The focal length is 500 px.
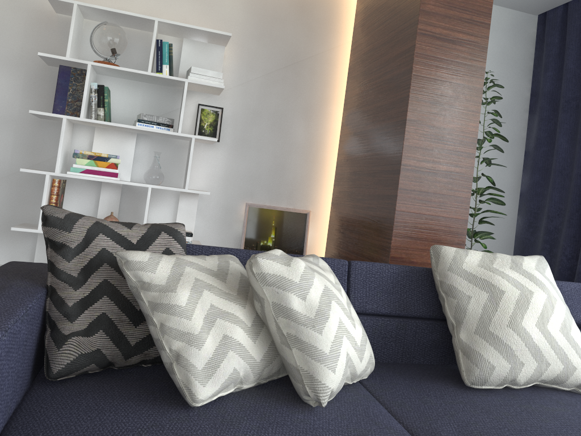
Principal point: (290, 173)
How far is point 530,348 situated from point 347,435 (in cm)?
70

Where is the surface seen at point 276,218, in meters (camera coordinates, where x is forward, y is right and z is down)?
(3.73, -0.11, 0.34)

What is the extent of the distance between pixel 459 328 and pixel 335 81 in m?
2.66

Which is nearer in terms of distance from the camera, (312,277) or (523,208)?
(312,277)

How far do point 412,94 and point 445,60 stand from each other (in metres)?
0.29

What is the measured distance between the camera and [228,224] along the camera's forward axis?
3.66 m

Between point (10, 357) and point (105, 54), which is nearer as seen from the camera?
point (10, 357)

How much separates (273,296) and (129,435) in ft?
1.45

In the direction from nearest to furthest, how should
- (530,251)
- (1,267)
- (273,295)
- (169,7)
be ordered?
1. (273,295)
2. (1,267)
3. (169,7)
4. (530,251)

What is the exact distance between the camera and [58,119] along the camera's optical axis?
3.24 metres

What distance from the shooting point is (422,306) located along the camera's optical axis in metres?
1.67

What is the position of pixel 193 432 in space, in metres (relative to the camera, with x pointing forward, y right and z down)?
(0.94, -0.18, 0.49)

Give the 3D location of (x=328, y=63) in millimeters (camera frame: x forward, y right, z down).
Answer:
(3862, 291, -842)

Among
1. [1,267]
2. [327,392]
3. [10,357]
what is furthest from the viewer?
[1,267]

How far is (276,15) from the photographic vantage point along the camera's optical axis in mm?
3762

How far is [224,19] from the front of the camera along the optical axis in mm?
3664

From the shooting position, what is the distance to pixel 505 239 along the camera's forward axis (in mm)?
4109

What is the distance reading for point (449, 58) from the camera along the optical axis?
2.81m

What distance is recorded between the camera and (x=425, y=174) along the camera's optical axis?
277 cm

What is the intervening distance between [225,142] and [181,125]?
46cm

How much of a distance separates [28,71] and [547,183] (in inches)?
152

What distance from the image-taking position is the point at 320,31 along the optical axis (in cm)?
385

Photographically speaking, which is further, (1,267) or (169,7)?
(169,7)
